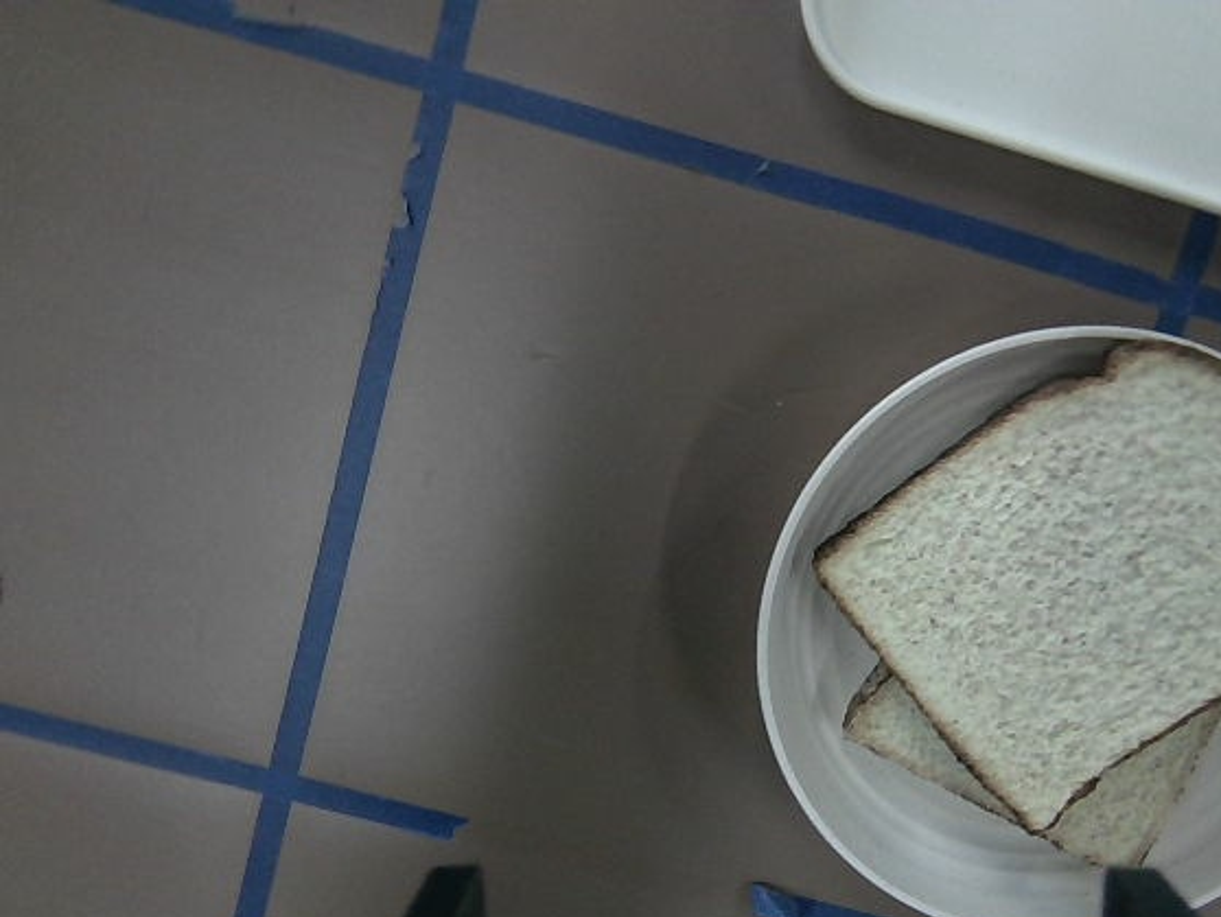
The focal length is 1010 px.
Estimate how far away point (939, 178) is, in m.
0.30
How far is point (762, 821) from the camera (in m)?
0.34
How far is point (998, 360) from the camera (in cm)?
30.1
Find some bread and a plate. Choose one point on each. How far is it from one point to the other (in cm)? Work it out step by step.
Bread: pixel (1101, 563), depth ≈ 30.1 cm
Plate: pixel (959, 865), depth ≈ 33.3 cm
Offset in the image plane ≈ 10.6 cm
Depth offset = 33.3 - 30.1 = 3.2 cm
Straight-line distance = √(offset in the image plane² + depth offset²) = √(10.6² + 3.2²) = 11.1 cm
